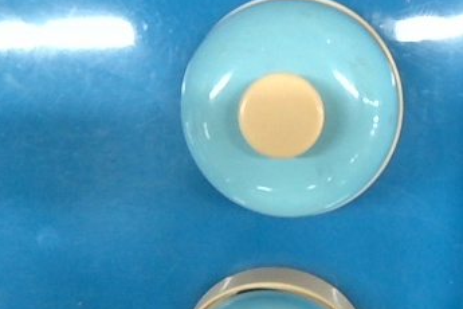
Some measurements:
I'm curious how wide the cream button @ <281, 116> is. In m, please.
About 0.019m, judging by the image.
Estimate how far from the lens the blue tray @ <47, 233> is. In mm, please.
I'd say 175mm.
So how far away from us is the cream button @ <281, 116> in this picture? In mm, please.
Close to 119mm.
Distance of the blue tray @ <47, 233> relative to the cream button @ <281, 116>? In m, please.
Looks like 0.104m.
